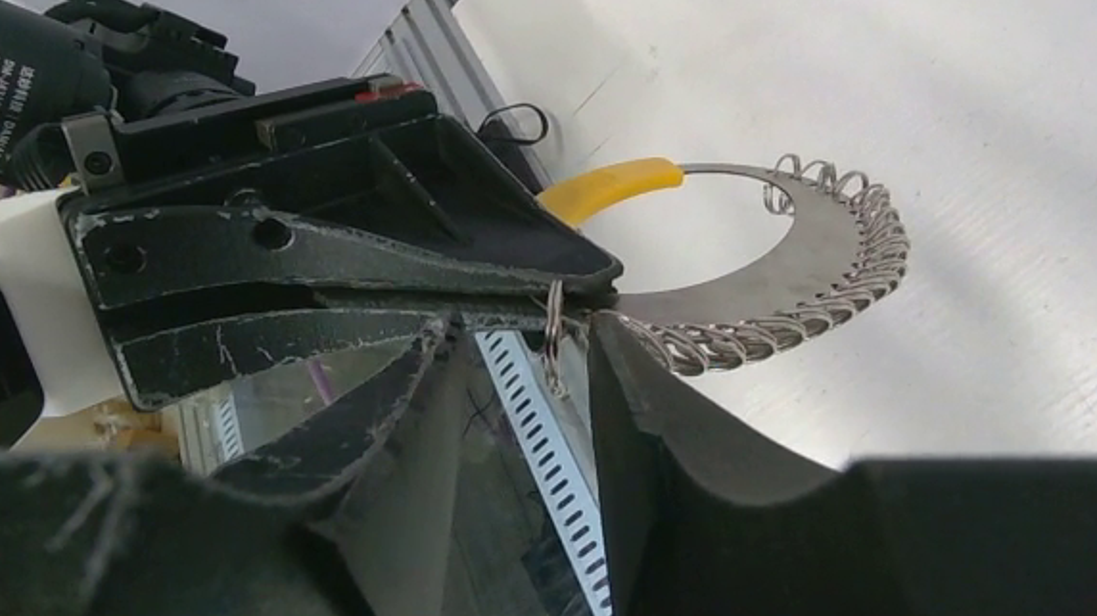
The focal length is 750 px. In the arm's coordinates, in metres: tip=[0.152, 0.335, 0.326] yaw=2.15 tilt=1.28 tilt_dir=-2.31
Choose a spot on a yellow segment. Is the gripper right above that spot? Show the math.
Yellow segment: pixel (620, 183)
Going straight down, the gripper lands at: (926, 414)
Gap right in the image: about -0.025 m
Gap up in the image: about 0.058 m
Image right, in the arm's axes = (cos(yaw), sin(yaw)) = (cos(2.15), sin(2.15)) = (-0.547, 0.837)
Image up, in the arm's axes = (-sin(yaw), cos(yaw)) = (-0.837, -0.547)
Move = gap right * image right + gap up * image up = -0.025 * (-0.547, 0.837) + 0.058 * (-0.837, -0.547) = (-0.035, -0.053) m
Target = tip + move = (0.152, 0.335) + (-0.035, -0.053) = (0.117, 0.282) m
Distance to move = sqrt((-0.035)^2 + (-0.053)^2) = 0.064 m
Lined up (within 0.02 m)? 0.064 >= 0.02, so no
